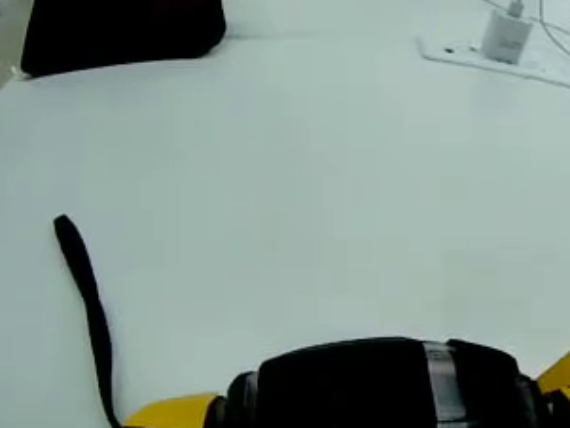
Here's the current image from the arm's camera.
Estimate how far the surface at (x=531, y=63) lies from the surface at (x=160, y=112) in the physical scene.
Estimated: 400mm.
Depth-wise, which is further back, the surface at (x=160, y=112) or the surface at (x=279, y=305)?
Probably the surface at (x=160, y=112).
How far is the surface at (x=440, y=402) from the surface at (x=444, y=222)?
They're about 163mm apart.
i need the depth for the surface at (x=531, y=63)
I'd estimate 377mm.
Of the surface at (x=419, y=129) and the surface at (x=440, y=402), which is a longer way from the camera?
It's the surface at (x=419, y=129).
